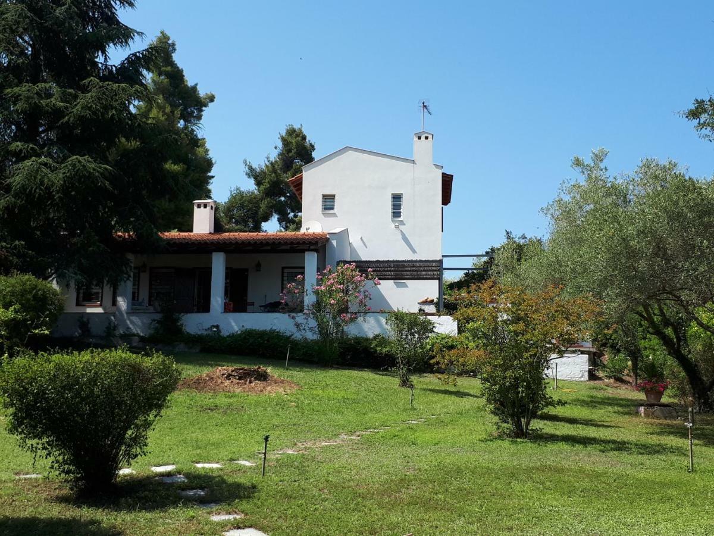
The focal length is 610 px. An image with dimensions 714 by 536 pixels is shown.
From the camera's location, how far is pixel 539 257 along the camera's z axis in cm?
2147

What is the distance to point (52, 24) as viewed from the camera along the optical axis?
19.7 meters

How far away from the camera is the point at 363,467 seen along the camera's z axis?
8016mm

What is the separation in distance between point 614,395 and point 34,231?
19.4 meters

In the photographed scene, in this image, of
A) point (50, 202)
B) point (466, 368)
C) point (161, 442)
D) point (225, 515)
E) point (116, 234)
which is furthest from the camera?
point (116, 234)

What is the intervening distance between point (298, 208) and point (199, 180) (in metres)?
8.14

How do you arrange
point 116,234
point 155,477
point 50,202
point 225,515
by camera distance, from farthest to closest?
point 116,234 → point 50,202 → point 155,477 → point 225,515

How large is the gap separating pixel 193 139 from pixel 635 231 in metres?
29.2

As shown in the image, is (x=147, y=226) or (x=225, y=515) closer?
(x=225, y=515)

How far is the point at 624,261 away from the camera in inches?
477

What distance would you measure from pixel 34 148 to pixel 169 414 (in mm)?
11693

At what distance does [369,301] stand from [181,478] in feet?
58.2

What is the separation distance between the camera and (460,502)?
6457 millimetres

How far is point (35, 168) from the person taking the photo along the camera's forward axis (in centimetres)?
1778

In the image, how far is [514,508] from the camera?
629 centimetres

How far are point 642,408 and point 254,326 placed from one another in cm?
1312

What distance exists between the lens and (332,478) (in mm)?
7438

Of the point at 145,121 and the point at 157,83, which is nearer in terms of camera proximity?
the point at 145,121

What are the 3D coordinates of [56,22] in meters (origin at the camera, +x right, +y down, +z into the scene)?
(-9.74, -7.93, 19.78)

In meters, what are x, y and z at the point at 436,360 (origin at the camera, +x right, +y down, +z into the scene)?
(1.73, 2.00, 13.29)

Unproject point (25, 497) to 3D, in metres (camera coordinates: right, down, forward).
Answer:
(-3.41, 2.36, 6.28)

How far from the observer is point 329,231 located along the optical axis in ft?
83.7

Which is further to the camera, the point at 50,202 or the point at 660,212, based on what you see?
the point at 50,202
